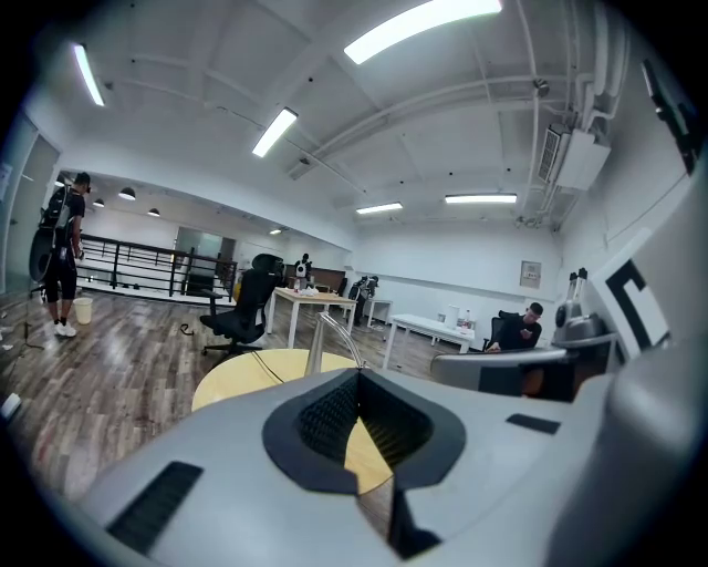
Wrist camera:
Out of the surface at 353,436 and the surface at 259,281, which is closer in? the surface at 353,436
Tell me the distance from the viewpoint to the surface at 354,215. 5.20 m
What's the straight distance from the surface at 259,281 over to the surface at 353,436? 1.37 m
